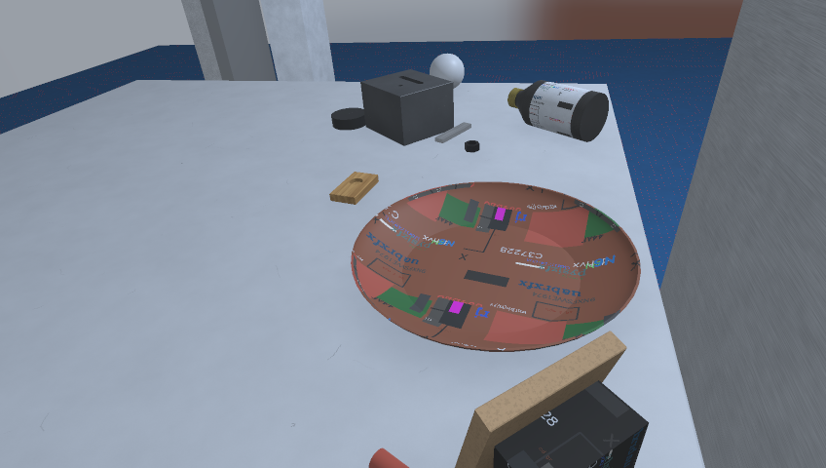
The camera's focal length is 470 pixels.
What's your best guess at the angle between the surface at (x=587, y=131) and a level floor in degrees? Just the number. 90
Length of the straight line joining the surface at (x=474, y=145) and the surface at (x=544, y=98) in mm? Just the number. 124
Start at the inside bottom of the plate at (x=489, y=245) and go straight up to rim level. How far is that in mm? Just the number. 28
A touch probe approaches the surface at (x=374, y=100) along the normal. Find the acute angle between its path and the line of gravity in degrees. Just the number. 90
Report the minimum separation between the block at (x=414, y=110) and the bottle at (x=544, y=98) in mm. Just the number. 90
